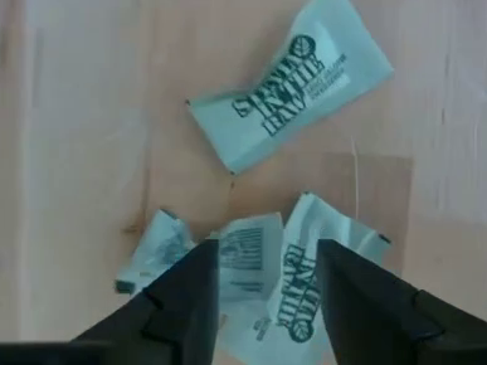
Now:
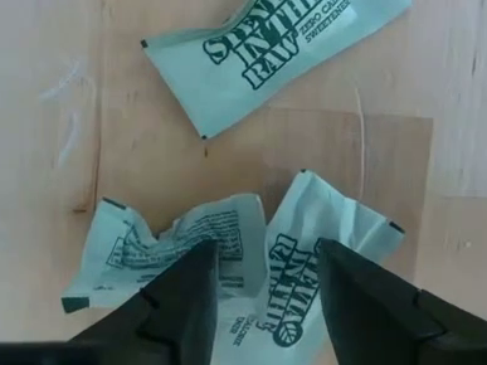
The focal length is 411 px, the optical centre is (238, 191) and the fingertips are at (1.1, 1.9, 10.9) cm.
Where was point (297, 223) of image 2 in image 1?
[304, 235]
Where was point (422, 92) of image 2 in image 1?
[403, 138]
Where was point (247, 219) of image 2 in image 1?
[265, 236]
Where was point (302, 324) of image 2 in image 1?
[313, 322]
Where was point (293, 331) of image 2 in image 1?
[306, 328]
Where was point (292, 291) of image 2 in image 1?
[304, 293]
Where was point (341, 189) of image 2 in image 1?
[339, 209]
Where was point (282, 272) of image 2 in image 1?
[294, 276]
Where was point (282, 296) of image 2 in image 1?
[295, 297]
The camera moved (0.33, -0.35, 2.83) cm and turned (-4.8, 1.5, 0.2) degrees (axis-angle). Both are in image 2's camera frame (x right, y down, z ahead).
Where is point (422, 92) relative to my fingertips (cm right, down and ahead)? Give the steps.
Match in image 1: (403, 138)
Lens distortion: small
Corrected for the turn = (403, 138) rotated by (4.8, -1.5, -0.2) degrees = (393, 103)
Shift in x = 393 - 422 = -29 px
Pixels from centre = 393 - 238 = 155 px
Depth = (focal length * move right - pixels from centre * move ahead) / shift = (411 * 0.33 - 155 * 2.83) / (-29) = (135.63 - 438.65) / (-29) = -303.02 / (-29) = 10.4 cm
Right of the camera = (x - centre x) * depth / focal length = (422 - 238) * 10.4 / 411 = 4.7 cm
Down from the camera = (y - centre y) * depth / focal length = (92 - 191) * 10.4 / 411 = -2.5 cm
From the fingertips = (right, down, depth) - fingertips = (4.7, -2.5, 10.4) - (1.1, 1.9, 10.9) = (3.6, -4.4, -0.5) cm
Between the fingers? no
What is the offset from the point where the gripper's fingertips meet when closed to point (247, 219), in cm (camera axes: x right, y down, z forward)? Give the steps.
Match in image 1: (265, 236)
Lens distortion: small
Corrected for the turn = (265, 236) rotated by (4.8, -1.5, -0.2) degrees = (254, 201)
Shift in y = 201 - 219 = -18 px
Pixels from centre = 201 - 191 = 10 px
Depth = (focal length * move down - pixels from centre * move ahead) / shift = (411 * (-0.35) - 10 * 2.83) / (-18) = (-143.85 - 28.3) / (-18) = -172.15 / (-18) = 9.6 cm
Right of the camera = (x - centre x) * depth / focal length = (247 - 238) * 9.6 / 411 = 0.2 cm
Down from the camera = (y - centre y) * depth / focal length = (219 - 191) * 9.6 / 411 = 0.7 cm
From the fingertips = (right, down, depth) - fingertips = (0.2, 0.7, 9.6) - (1.1, 1.9, 10.9) = (-0.9, -1.2, -1.3) cm
Between the fingers? maybe
